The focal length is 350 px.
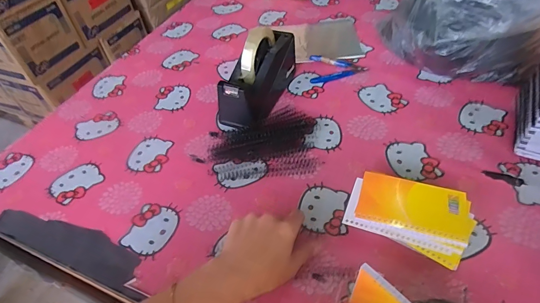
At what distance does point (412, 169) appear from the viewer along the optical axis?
1.778 ft

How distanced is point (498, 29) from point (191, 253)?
0.592 metres

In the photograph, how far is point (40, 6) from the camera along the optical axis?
5.629ft

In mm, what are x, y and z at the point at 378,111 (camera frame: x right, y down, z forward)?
(200, -73, 643)

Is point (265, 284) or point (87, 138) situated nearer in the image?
point (265, 284)

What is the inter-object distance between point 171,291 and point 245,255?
0.276ft

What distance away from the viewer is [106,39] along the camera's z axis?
2.094 metres

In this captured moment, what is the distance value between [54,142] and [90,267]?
0.999 feet

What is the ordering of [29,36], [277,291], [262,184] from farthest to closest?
[29,36], [262,184], [277,291]

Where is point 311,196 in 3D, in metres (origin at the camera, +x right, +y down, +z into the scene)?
(0.063, 0.068, 0.525)

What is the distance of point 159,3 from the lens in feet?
8.084

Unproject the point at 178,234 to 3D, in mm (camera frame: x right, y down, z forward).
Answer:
(-130, 118, 497)

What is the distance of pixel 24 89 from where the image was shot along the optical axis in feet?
5.910

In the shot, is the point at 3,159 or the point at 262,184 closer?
the point at 262,184

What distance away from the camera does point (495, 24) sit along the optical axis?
567 mm

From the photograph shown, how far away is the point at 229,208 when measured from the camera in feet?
1.708

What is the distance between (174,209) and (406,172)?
14.21 inches

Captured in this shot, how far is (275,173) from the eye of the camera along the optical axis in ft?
1.838

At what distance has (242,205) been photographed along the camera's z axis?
0.524 metres

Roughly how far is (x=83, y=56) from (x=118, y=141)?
5.267 ft

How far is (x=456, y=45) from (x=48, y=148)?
75.5 cm

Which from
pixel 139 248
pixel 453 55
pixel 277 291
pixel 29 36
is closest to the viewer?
pixel 277 291

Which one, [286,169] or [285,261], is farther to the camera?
[286,169]
